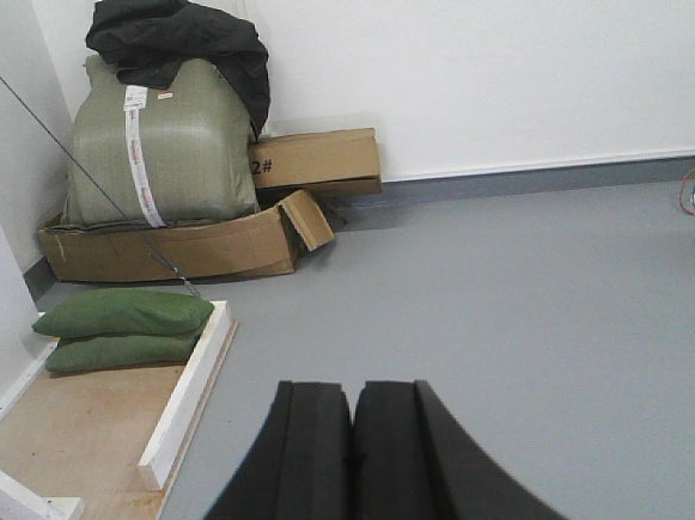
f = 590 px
Provide the 3D position vector of the green sack in the camera's frame, axes x right, y down, z forward, in inches.
(-27.0, 4.8, 64.3)
